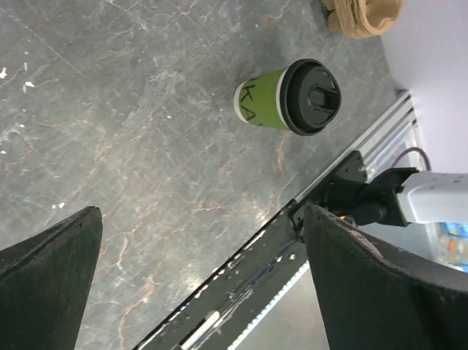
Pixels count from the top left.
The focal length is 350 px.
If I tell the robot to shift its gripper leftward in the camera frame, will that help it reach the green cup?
no

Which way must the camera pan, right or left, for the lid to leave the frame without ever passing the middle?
left

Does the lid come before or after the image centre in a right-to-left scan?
before

